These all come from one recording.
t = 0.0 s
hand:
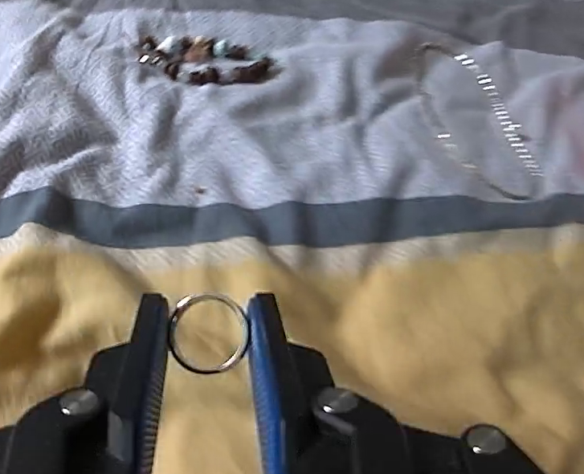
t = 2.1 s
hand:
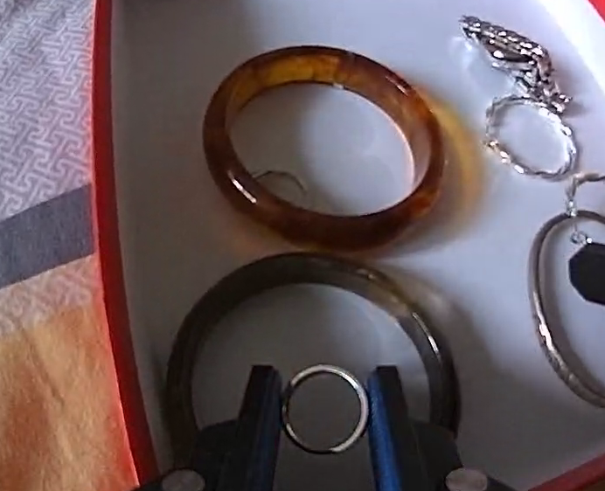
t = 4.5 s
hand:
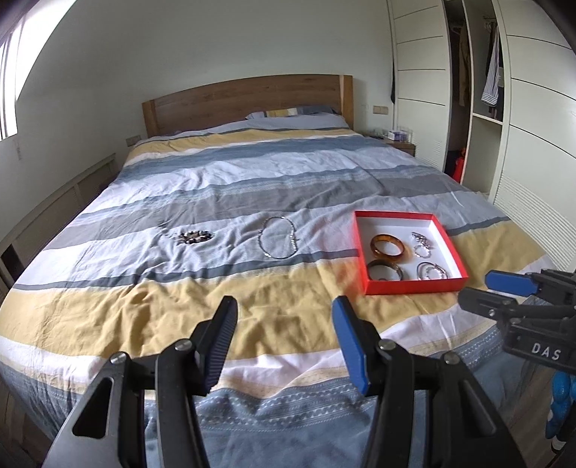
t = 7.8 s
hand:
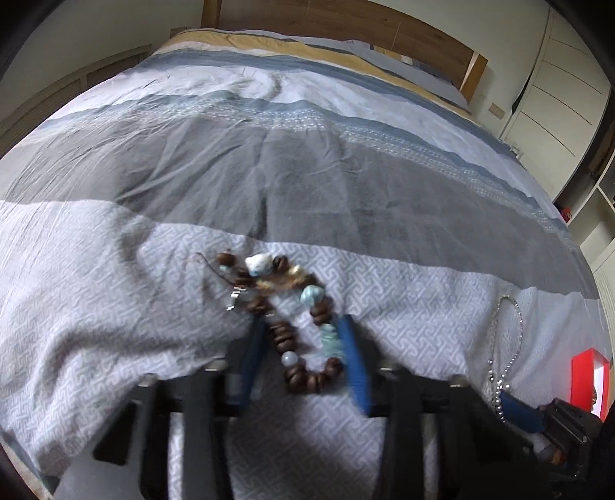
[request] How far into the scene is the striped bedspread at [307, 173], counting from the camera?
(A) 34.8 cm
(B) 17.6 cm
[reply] B
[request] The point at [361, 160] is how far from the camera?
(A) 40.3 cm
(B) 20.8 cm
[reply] B
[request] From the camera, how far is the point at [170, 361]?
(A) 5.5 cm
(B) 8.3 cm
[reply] B
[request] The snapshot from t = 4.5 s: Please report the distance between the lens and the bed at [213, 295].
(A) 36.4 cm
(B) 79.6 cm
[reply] A
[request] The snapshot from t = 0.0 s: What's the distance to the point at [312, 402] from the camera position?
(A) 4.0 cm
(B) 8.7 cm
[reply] B
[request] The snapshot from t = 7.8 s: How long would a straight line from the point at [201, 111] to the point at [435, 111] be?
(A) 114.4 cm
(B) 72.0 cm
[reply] B
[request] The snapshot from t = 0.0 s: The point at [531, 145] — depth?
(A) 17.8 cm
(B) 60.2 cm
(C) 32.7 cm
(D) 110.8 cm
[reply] C
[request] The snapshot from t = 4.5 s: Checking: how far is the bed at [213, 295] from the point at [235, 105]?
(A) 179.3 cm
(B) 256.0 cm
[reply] A
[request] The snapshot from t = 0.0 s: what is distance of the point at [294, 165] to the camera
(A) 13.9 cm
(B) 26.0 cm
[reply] B
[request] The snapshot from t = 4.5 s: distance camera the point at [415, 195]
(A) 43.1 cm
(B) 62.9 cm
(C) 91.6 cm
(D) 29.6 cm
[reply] B
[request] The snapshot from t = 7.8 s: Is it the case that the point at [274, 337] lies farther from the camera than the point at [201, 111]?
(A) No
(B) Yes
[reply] A
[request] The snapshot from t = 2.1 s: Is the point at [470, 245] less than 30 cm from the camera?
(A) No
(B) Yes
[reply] B
